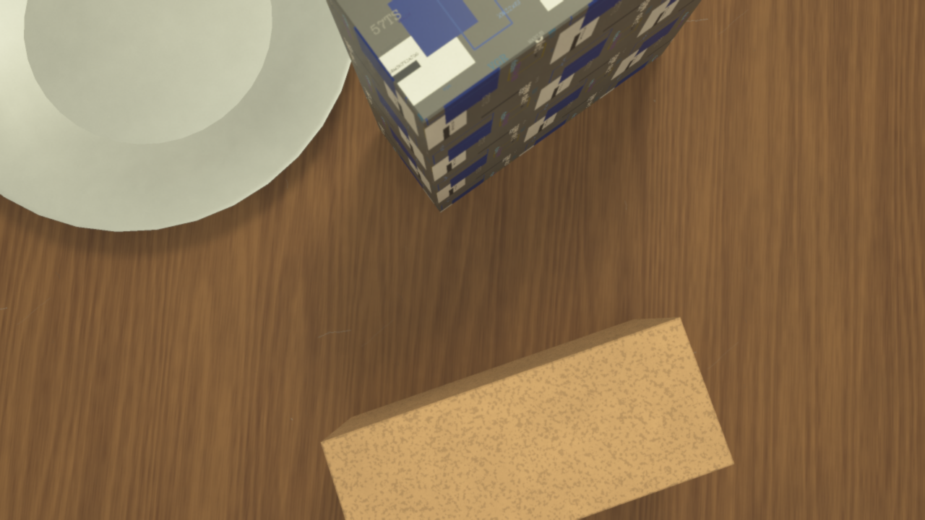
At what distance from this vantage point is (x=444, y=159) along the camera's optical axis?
325mm

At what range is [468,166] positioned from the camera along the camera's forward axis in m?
0.375

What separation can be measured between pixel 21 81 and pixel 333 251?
220 mm

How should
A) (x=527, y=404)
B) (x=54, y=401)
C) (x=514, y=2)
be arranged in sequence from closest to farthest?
1. (x=514, y=2)
2. (x=527, y=404)
3. (x=54, y=401)

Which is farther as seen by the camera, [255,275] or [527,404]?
[255,275]

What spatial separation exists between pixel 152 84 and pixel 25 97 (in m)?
0.077

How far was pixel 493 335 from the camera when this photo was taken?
444 millimetres

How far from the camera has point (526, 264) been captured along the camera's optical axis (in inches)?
17.62

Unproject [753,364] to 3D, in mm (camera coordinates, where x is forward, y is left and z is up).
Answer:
(442, -176, -63)

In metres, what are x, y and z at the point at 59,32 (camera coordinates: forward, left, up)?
(0.457, 0.252, 0.142)

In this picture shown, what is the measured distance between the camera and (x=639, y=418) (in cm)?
34.3

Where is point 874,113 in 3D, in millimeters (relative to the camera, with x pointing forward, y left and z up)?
(456, -257, 91)

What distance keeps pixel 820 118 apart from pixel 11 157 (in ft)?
1.620

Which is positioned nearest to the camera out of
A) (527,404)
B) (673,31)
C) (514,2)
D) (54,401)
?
(514,2)

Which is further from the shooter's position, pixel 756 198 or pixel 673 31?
pixel 756 198

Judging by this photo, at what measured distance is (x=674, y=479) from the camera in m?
0.341

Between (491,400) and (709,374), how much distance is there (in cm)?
16.7

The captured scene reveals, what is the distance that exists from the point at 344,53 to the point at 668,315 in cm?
25.1

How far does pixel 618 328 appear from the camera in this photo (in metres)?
0.414

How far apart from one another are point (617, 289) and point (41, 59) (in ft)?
1.261

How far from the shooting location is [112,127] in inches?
17.76

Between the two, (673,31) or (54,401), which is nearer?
(673,31)

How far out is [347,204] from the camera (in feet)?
1.479
